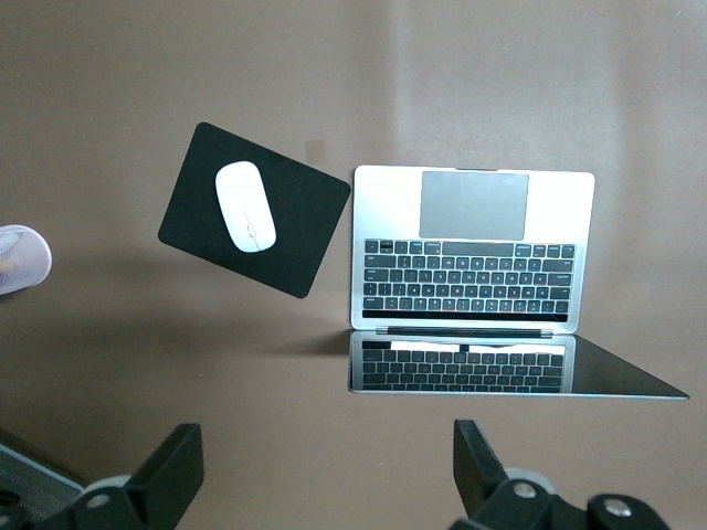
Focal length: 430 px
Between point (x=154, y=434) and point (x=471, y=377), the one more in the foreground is point (x=471, y=377).
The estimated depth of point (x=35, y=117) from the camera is 52.2cm.
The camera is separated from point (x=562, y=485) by 61.1cm.
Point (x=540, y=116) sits 52.9cm from the camera.
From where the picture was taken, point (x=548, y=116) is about 52.9cm away.
